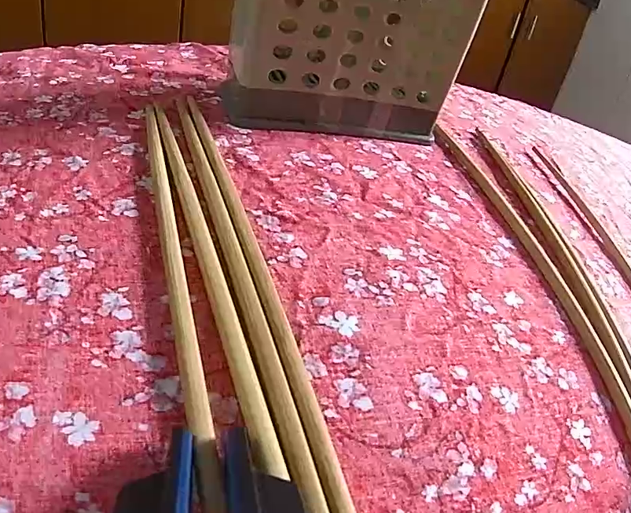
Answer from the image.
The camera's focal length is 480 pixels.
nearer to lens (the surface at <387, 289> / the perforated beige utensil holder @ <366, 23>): the surface at <387, 289>
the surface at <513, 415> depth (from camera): 0.156 m
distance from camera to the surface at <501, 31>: 1.491 m
